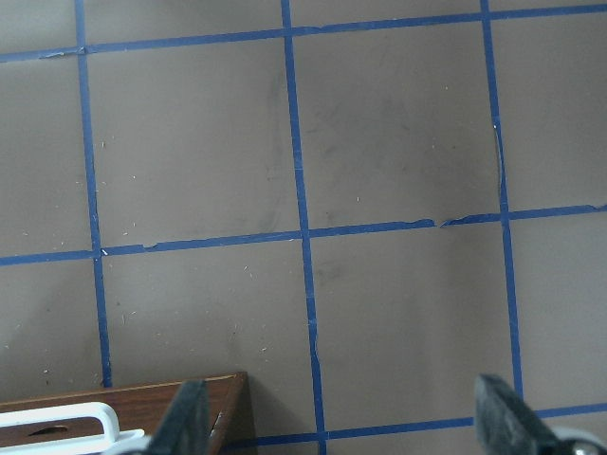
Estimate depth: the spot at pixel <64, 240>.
51.3 centimeters.
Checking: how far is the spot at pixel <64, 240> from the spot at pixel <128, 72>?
21.0 centimeters.
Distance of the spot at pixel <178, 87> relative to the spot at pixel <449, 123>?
32.1 centimeters.
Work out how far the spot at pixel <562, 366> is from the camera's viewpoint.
52.3 centimeters.
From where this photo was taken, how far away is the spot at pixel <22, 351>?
51.1 centimeters.
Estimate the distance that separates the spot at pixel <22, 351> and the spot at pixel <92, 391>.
9.5 centimeters.
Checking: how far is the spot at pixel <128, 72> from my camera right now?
51.4 centimeters.
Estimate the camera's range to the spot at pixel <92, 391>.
51.0 centimeters.
